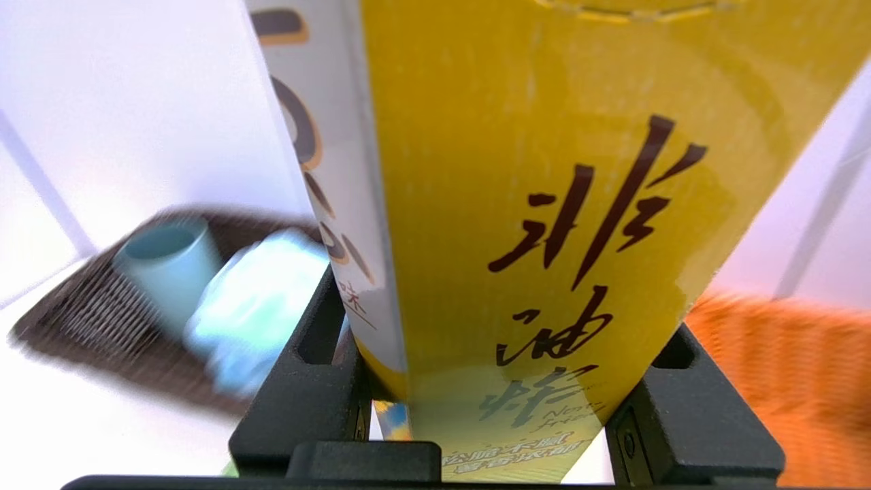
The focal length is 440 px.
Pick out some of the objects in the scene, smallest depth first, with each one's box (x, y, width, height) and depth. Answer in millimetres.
- light blue cloth: [184, 230, 145, 167], 337 mm
- teal cup: [113, 218, 109, 124], 377 mm
- dark brown woven basket: [11, 208, 310, 206], 426 mm

